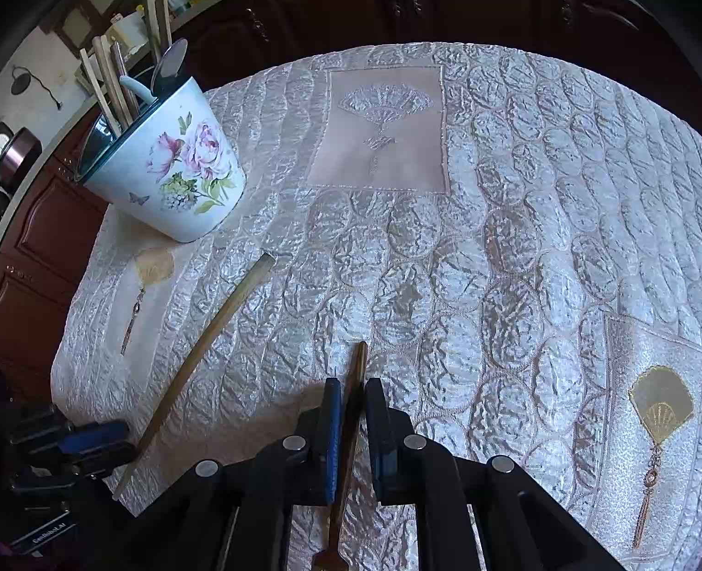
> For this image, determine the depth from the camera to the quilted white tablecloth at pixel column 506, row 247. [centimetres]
13.6 cm
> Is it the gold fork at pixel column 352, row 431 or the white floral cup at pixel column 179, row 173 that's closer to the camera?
the gold fork
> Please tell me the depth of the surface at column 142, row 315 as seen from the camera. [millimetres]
193 mm
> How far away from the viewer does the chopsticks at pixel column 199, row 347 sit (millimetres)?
161 mm
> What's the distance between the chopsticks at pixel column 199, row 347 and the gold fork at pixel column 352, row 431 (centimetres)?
11.1 cm
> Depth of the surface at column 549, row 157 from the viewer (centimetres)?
15.0 cm
